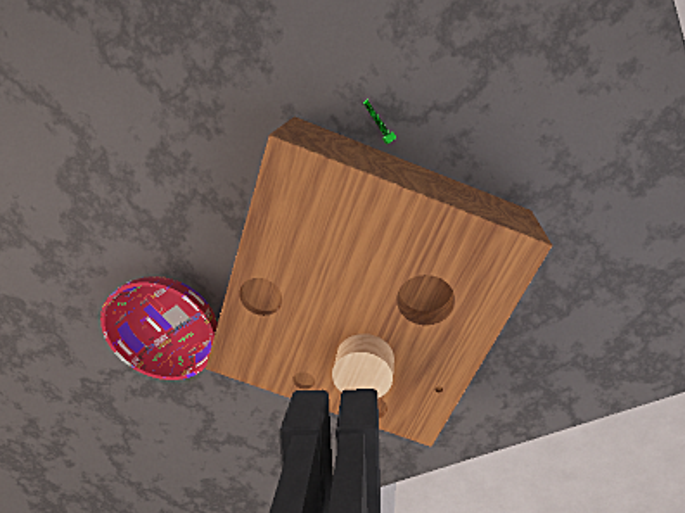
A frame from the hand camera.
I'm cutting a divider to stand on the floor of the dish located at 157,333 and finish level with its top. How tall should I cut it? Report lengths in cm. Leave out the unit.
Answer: 2.1
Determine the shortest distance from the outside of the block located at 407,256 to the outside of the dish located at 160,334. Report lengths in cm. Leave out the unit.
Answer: 0.9
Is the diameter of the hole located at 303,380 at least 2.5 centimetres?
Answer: no
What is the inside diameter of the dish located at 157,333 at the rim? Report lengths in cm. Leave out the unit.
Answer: 9.1
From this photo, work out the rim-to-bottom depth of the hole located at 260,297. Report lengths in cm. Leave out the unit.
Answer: 0.6
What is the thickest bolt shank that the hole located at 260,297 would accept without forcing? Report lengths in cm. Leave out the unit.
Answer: 3.0
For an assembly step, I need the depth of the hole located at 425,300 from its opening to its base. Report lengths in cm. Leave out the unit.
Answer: 1.9
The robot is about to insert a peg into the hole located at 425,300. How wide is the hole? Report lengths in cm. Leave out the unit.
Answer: 3.9
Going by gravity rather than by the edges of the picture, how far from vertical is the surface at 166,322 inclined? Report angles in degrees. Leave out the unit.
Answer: 90
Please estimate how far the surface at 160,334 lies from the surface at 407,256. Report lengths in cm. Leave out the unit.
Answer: 25.6
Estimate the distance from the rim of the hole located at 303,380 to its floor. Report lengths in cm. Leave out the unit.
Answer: 0.5
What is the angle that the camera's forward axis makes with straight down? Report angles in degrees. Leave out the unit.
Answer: 26
